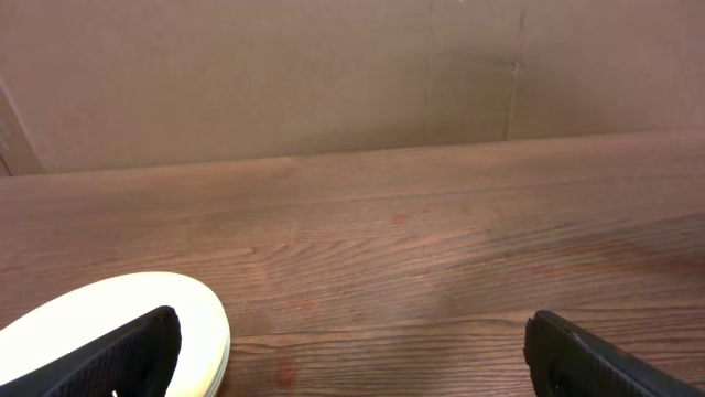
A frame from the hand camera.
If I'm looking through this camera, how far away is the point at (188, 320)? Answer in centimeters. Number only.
29.2
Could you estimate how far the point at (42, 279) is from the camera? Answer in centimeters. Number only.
36.9
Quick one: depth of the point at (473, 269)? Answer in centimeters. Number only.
35.3
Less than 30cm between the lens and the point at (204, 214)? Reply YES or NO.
NO
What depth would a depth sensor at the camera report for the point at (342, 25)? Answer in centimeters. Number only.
53.8
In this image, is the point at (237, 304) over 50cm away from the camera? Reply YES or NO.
NO
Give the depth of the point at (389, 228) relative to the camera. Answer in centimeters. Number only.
42.1
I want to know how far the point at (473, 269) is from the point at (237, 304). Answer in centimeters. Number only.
22.8
